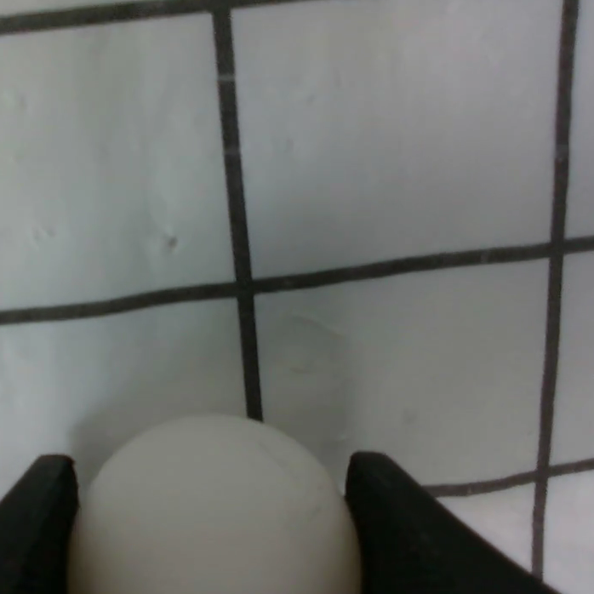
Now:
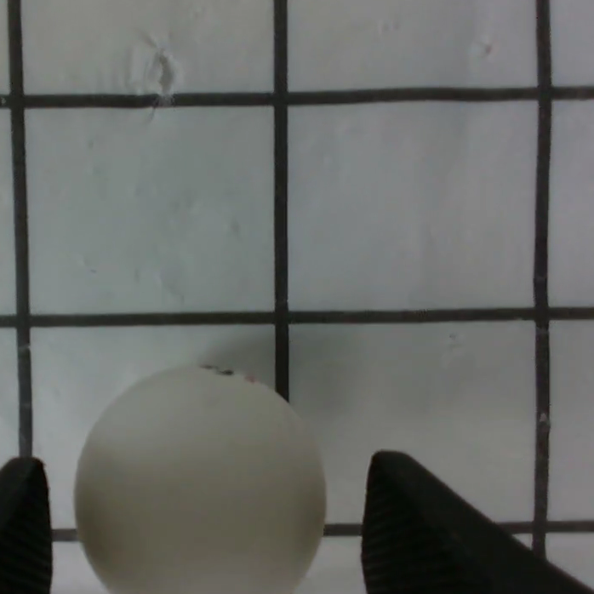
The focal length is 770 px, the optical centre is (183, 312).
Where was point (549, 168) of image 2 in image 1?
[259, 363]
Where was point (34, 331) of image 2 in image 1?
out of view
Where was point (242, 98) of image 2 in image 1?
out of view
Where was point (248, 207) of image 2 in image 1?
out of view
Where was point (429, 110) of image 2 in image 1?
[109, 316]
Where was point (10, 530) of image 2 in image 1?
on the gripper
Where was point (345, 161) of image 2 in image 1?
[18, 383]
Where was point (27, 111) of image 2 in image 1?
out of view
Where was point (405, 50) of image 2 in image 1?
[69, 250]
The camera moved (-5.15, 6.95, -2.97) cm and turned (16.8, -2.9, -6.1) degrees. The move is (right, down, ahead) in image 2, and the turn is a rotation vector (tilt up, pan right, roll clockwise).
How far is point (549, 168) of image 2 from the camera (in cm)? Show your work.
Same point in image 1: (259, 363)
Lens distortion: small
With the camera's turn undone = (259, 363) rotated by (-16.8, 2.9, 6.1) degrees = (286, 613)
Shift in y = 613 - 168 = 445 px
Pixels from centre = 613 - 312 = 301 px
Depth = (focal length · move down - pixels from centre · move ahead) / shift = (770 · 6.95 - 301 · (-2.97)) / 445 = (5351.5 - (-893.97)) / 445 = 6245.47 / 445 = 14.0 cm
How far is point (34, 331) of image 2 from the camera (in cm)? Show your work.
Same point in image 1: out of view, so can't triangulate
Depth by eye ≈ 14.2 cm
